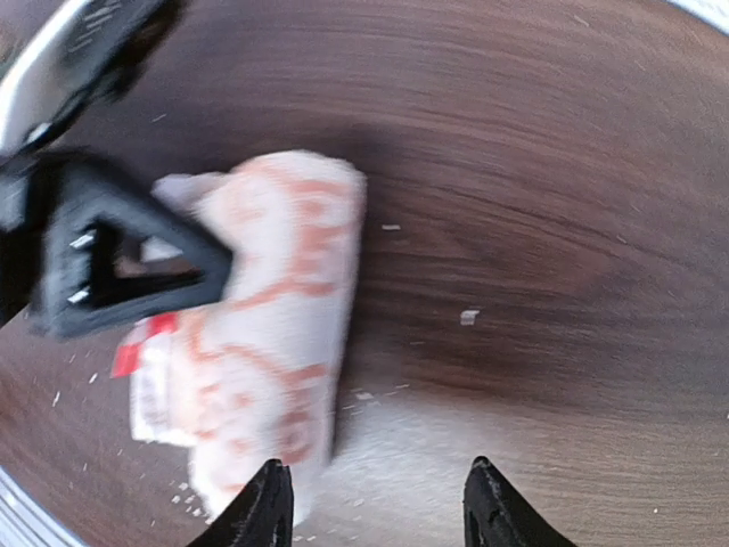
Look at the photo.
How far from the camera would you say the surface at (74, 261) is, in metres? Leave out the unit. -> 0.109
the surface at (613, 37) further than 0.33 meters from cam -> no
Please tell me the depth of the surface at (188, 435) as seen from the camera. Use metres. Leave out the unit. -> 0.150
What's the distance from my viewpoint to the surface at (275, 39), in metres? Leave out the unit. -> 0.179
Does the surface at (218, 467) or the surface at (571, 388) sit farther from the camera? -> surface at (571, 388)
What's the z-distance of the surface at (263, 182) from the camera, in metres? Leave out the unit. -> 0.123
